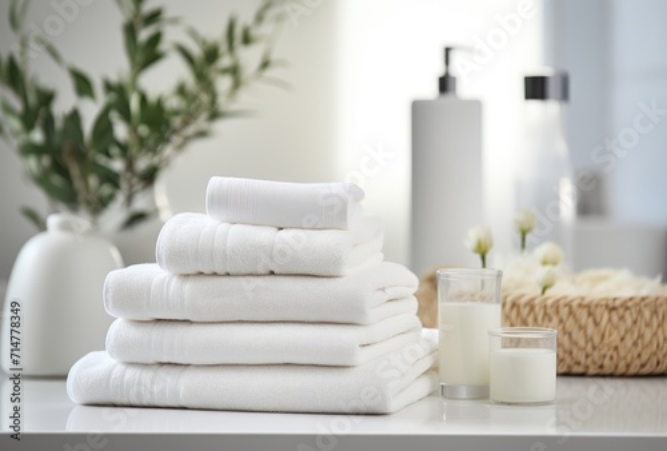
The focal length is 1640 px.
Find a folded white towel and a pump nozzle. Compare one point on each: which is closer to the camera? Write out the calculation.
Folded white towel: pixel (259, 384), depth: about 146.1 cm
Pump nozzle: pixel (447, 76), depth: about 190.9 cm
Depths: 146.1 < 190.9
Closer to the camera: folded white towel
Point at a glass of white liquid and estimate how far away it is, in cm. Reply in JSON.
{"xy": [466, 330], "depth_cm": 153.8}
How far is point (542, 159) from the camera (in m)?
1.987
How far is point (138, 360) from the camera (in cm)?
149.6
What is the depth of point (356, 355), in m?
1.438
